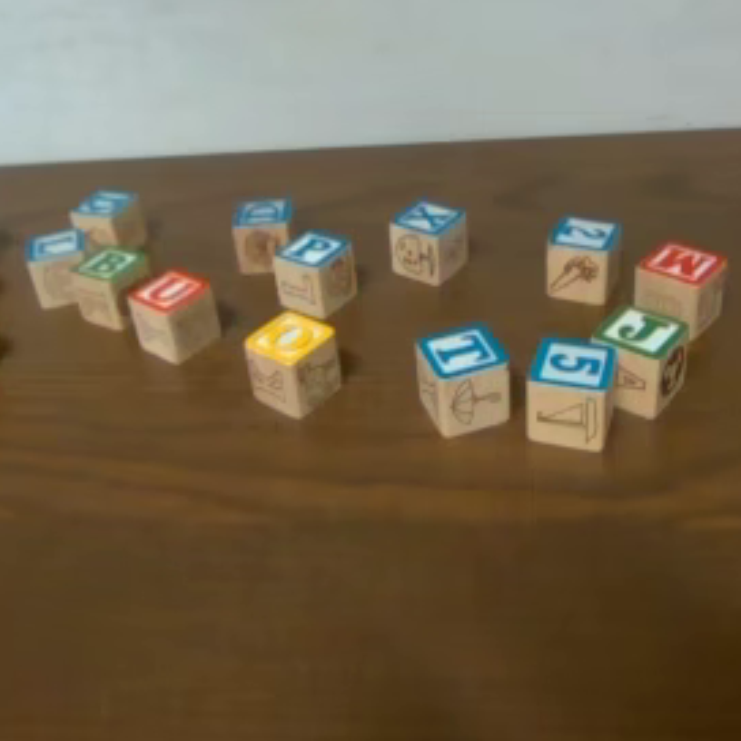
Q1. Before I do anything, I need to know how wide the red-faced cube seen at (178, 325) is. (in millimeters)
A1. About 39 mm.

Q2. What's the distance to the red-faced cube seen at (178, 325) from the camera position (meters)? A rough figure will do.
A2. Maybe 0.41 m.

